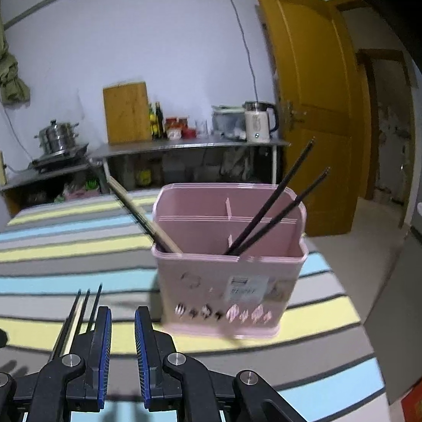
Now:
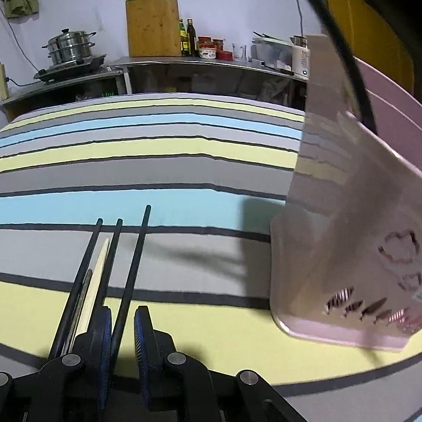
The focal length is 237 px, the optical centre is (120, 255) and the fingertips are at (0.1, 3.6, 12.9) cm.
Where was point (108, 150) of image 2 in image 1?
[92, 247]
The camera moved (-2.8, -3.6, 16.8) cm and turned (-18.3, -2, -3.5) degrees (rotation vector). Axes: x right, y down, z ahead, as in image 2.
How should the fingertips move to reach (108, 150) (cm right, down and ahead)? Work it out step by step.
Same point in image 1: (92, 247)
Lens distortion: too large to triangulate
Depth by eye: about 25.5 cm
Right of the camera: about -1.4 cm
Down from the camera: about -12.3 cm
Offset = (right, down, depth) - fingertips = (-1.4, -12.3, 25.5) - (0.1, 3.6, 12.9) = (-1.5, -15.9, 12.6) cm
If I closed now, would that point be between the fingertips? no
